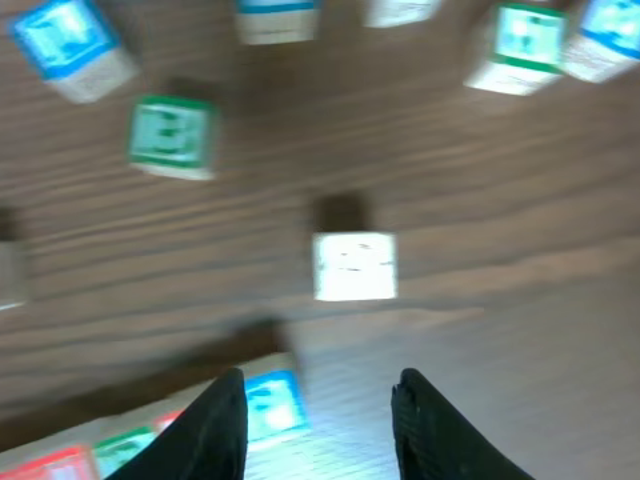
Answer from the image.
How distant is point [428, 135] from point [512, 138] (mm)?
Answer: about 46 mm
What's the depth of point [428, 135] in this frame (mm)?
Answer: about 227 mm
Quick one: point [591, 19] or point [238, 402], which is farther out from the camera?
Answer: point [591, 19]
